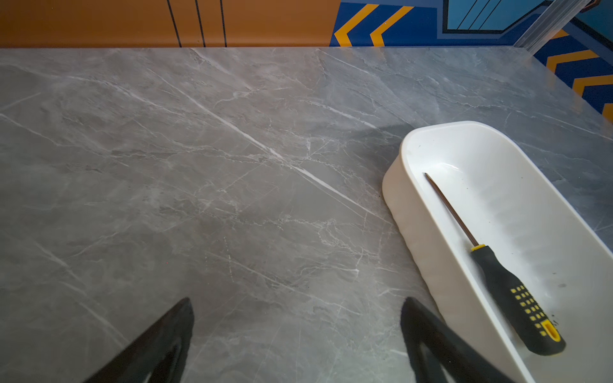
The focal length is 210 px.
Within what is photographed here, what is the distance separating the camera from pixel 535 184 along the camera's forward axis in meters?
0.237

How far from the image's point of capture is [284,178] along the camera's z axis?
0.254 meters

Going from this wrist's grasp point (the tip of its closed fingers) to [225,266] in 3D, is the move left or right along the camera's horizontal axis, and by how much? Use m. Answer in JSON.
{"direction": "left", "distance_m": 0.069}

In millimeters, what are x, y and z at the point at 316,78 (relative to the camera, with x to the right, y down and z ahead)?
(26, -167, 352)

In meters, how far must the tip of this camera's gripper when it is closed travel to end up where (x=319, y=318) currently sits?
0.116

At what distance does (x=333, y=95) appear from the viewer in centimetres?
34.0

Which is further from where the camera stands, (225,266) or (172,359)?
(225,266)

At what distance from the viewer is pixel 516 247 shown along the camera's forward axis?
0.851ft

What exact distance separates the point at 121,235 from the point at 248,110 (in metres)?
0.194

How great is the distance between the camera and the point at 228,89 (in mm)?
306

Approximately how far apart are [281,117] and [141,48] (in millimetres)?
230

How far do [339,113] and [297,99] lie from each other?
0.067 metres

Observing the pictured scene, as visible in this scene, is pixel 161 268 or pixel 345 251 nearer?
pixel 161 268

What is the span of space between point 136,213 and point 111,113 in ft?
0.435

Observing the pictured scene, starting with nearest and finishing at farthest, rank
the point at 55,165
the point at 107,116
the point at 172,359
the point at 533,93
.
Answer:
the point at 172,359 → the point at 55,165 → the point at 107,116 → the point at 533,93

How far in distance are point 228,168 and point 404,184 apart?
0.623ft

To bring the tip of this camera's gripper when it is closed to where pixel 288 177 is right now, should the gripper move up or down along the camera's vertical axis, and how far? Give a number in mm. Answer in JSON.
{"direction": "up", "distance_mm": 62}

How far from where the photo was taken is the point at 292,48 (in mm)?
380

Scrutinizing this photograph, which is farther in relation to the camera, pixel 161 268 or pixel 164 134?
pixel 164 134

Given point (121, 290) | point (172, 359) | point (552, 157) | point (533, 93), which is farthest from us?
point (533, 93)

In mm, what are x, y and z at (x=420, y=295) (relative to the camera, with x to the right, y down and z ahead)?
(121, 102, 217)

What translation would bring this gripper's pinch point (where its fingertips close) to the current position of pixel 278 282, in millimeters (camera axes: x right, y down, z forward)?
(-20, 32, 107)

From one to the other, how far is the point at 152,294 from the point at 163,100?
220mm

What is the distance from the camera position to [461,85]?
0.421 m

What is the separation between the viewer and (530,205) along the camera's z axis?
24.4cm

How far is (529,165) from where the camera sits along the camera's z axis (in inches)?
9.43

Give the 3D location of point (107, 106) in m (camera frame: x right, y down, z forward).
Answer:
(-0.232, -0.092, 0.259)
